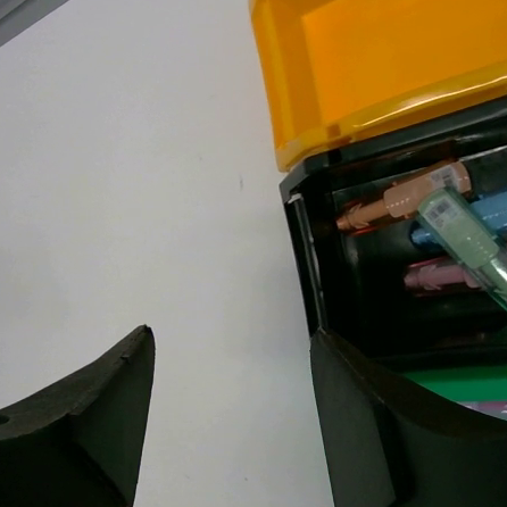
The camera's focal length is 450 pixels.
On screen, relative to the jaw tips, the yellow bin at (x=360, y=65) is higher.
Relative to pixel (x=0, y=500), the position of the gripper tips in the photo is higher.
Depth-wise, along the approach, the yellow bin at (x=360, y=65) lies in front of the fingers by 21.3 centimeters.
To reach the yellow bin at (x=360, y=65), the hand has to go right.
